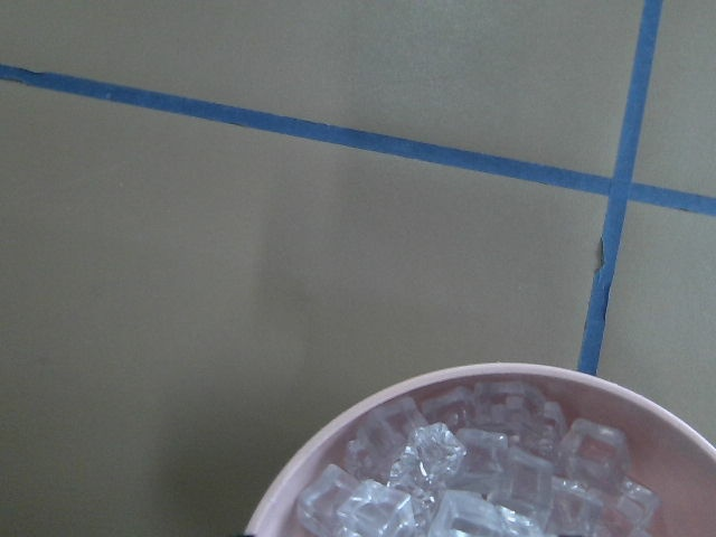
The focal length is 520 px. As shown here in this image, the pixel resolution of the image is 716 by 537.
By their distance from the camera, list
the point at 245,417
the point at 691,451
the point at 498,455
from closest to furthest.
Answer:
the point at 691,451 < the point at 498,455 < the point at 245,417

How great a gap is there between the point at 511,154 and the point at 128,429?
257 millimetres

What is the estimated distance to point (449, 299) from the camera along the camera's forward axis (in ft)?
0.918

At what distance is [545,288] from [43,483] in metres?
0.293

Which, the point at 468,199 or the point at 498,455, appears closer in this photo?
the point at 498,455

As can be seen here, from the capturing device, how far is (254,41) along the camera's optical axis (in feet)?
0.960

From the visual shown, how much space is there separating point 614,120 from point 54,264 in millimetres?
320

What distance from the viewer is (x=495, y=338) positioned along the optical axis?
278 millimetres

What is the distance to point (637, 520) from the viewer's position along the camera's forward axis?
229 millimetres

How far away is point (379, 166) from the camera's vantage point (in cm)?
28.5

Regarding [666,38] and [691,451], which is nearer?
[691,451]

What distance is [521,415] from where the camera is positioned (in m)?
0.229

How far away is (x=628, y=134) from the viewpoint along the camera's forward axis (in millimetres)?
282

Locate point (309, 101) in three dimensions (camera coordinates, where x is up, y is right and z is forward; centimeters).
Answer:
(9.3, -2.8, 28.9)

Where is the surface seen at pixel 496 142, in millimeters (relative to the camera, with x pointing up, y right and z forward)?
(68, 75, 284)

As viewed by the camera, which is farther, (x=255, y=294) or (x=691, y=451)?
(x=255, y=294)

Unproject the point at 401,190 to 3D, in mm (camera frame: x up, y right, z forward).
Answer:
(42, 23, 284)

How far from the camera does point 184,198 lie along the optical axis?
11.32 inches

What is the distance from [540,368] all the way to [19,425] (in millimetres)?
275

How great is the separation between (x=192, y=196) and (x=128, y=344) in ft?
0.291

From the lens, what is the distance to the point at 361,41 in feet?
0.954

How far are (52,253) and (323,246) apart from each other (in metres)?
0.152

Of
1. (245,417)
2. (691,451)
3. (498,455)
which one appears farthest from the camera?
(245,417)
